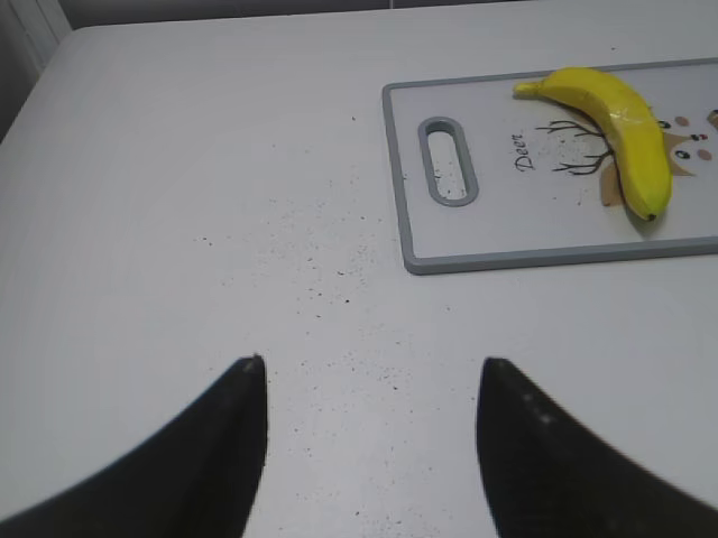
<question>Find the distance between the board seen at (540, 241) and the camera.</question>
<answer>16.2 inches.</answer>
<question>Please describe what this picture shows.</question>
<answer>A banana lies on a grey-edged cutting board with a deer design, on a white speckled surface, with two dark gripper fingers visible in the foreground.</answer>
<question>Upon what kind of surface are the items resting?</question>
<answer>A white, speckled tabletop</answer>
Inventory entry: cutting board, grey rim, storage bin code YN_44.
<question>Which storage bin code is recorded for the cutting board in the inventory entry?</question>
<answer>The recorded storage bin code is YN_44.</answer>
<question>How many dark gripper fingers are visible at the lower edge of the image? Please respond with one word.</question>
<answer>Two</answer>
